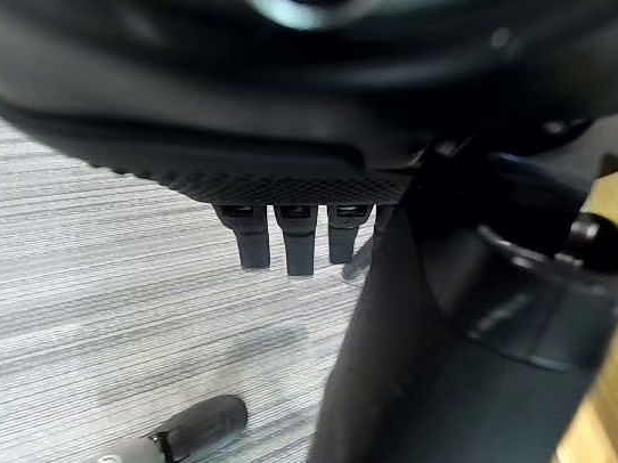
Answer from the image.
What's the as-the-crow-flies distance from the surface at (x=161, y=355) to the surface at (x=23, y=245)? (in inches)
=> I'd say 10.0 inches.
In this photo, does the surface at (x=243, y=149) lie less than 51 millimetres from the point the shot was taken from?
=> No.
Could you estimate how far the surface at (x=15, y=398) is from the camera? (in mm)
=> It's 485 millimetres away.
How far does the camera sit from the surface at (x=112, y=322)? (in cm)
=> The camera is 53.3 centimetres from the surface at (x=112, y=322).
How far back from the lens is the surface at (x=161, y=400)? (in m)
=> 0.520 metres from the camera.
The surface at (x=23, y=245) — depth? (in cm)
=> Depth: 53.8 centimetres.
